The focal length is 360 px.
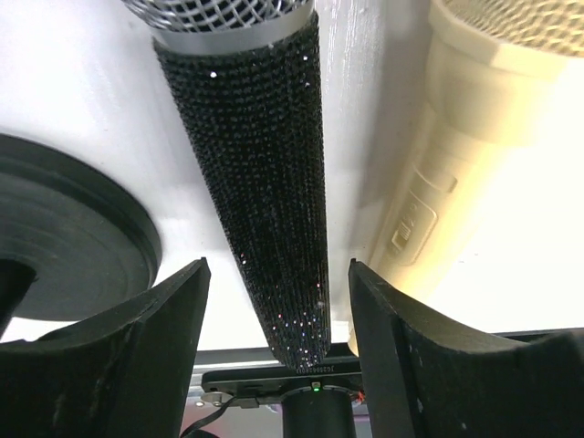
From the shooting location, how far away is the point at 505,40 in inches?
2.99

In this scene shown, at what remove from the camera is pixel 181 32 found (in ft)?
0.237

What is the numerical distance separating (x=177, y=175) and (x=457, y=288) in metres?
0.184

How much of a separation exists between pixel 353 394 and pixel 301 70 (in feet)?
1.066

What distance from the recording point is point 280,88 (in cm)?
8.5

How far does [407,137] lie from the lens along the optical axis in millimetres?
138

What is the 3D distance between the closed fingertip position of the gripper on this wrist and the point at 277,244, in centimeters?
2.6

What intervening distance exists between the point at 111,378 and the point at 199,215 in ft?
0.343

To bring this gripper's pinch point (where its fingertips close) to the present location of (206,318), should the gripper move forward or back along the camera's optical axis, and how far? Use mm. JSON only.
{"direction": "forward", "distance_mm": 92}

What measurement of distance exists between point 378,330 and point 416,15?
0.093m

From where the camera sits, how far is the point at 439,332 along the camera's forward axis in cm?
7.5

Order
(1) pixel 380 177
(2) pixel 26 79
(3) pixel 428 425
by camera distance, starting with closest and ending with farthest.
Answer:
(3) pixel 428 425 < (2) pixel 26 79 < (1) pixel 380 177

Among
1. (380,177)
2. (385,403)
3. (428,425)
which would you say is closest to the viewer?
(428,425)

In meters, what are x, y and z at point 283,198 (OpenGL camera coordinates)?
(-0.003, 0.008, -0.111)

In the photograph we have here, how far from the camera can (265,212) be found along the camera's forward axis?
0.371 ft

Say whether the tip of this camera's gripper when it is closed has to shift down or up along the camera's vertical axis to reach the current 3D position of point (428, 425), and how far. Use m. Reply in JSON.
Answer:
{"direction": "down", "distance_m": 0.020}

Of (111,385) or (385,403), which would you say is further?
(385,403)

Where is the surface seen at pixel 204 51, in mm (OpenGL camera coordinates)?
(-19, 36, -75)

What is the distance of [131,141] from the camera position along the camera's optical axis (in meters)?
0.137

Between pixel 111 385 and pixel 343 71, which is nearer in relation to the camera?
pixel 111 385

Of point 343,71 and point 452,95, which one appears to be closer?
point 452,95

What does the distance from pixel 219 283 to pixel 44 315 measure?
9.3 centimetres

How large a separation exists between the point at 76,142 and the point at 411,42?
0.415 feet

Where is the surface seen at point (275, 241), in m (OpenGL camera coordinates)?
(-0.007, -0.006, -0.124)

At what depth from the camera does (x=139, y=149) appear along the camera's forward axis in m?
0.140

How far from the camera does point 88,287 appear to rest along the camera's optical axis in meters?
0.174

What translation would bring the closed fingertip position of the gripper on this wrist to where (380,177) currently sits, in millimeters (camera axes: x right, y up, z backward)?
(43, 38, -3)
